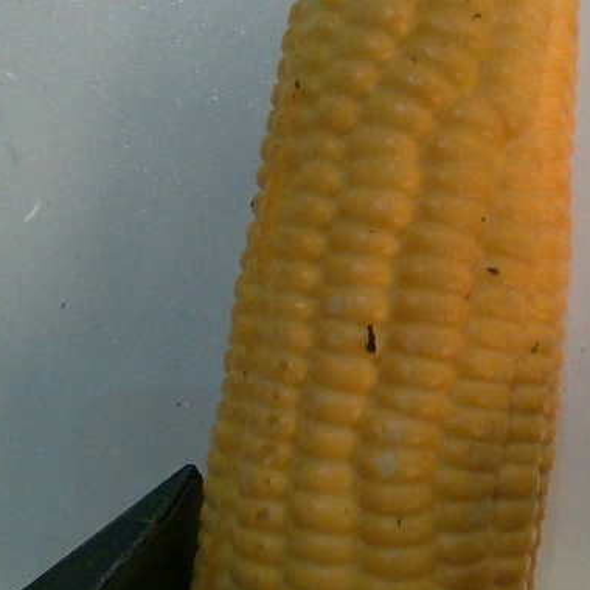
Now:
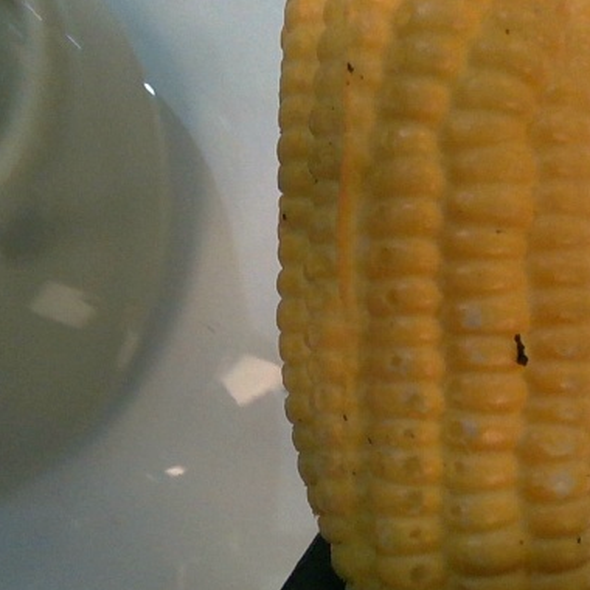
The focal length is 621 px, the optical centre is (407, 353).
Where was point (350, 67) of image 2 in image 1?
moved
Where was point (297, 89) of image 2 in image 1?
moved
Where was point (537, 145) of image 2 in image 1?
moved
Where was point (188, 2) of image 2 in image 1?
out of view
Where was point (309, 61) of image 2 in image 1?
moved
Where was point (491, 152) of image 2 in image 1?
moved
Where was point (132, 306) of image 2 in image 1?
out of view
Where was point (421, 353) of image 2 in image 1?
moved
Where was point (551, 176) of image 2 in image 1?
moved
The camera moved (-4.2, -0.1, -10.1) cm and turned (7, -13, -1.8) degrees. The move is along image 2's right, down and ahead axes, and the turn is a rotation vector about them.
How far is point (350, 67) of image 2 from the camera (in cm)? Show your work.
In image 1: it moved, so can't triangulate
Depth by eye ≈ 6.8 cm
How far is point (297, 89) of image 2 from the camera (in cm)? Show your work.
In image 1: it moved, so can't triangulate
Depth by eye ≈ 7.5 cm
